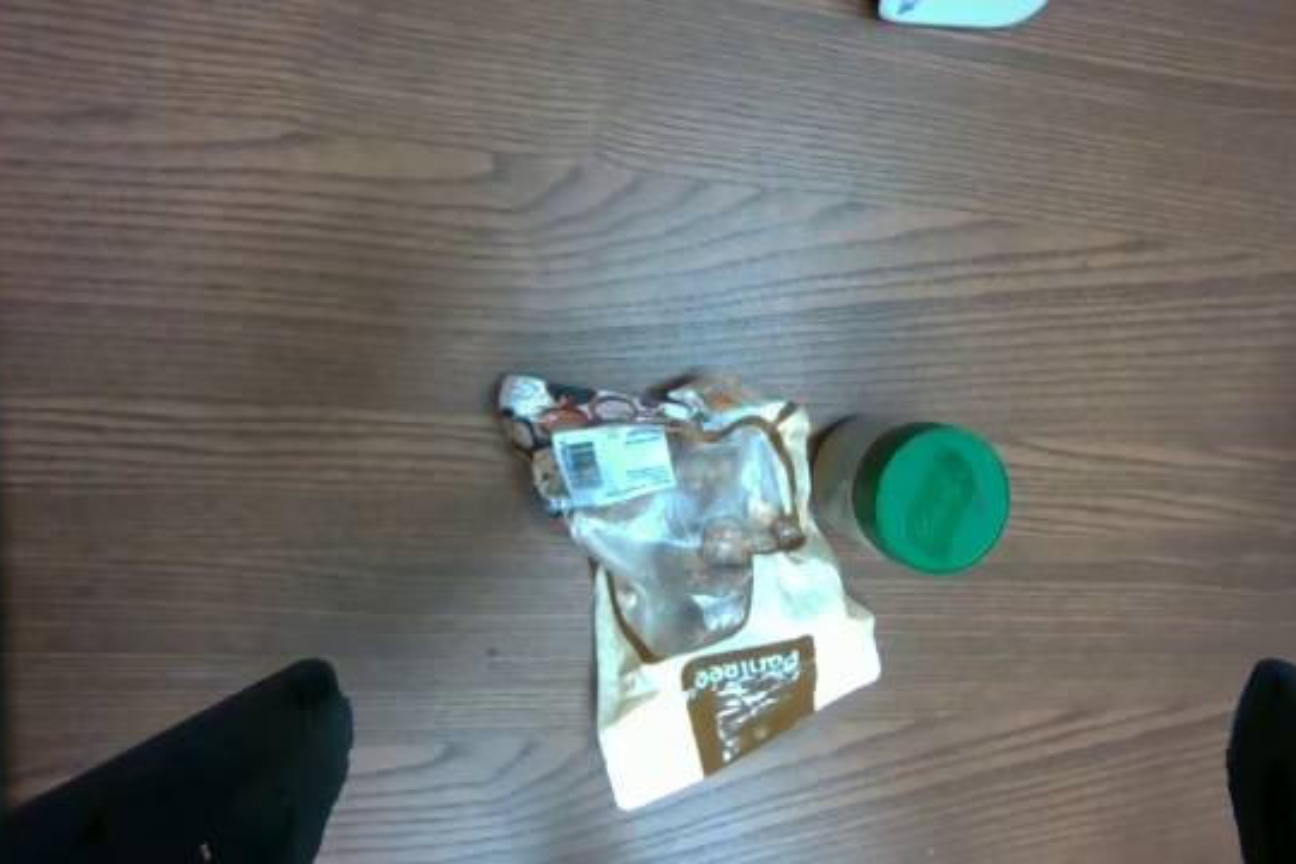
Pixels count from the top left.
Query: Should the camera pan right to bring the jar lid to the centre of the shot? Format: JSON
Result: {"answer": "yes"}
Query: Is it false or true that the packet located at x=733, y=632 lies on the side of the jar lid opposite the right? Format: JSON
Result: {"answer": "true"}
